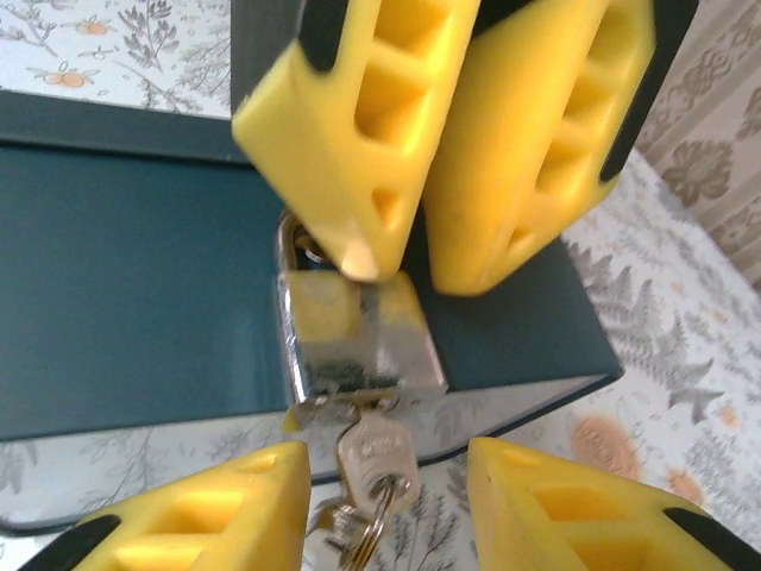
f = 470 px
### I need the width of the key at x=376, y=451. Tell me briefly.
It measures about 1.4 centimetres.

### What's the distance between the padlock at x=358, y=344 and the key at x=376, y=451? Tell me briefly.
Straight line: 2.0 centimetres.

